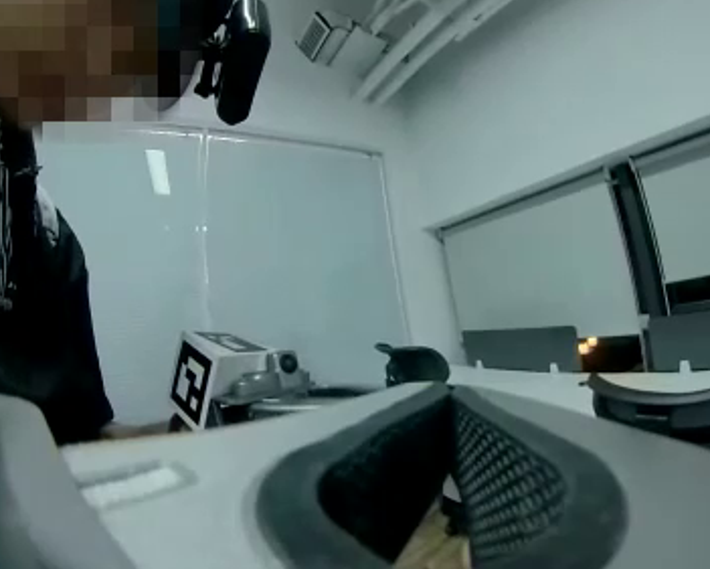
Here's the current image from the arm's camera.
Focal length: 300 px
Operator: Along the viewing direction, how far away is the chair at (686, 405)?
a) 30 cm
b) 16 cm
Robot: a
Operator: What distance separates pixel (577, 314) from the camera?
a) 360 cm
b) 585 cm
c) 136 cm
d) 222 cm
Robot: c
Operator: Which object, pixel (179, 227) or pixel (419, 284), has more distance to the camera?
a) pixel (419, 284)
b) pixel (179, 227)
Robot: a
Operator: distance camera pixel (326, 96)
a) 199 cm
b) 384 cm
Robot: a
Operator: Along the viewing direction, how far away is pixel (255, 333)?
a) 111 cm
b) 45 cm
c) 71 cm
d) 174 cm
Robot: d
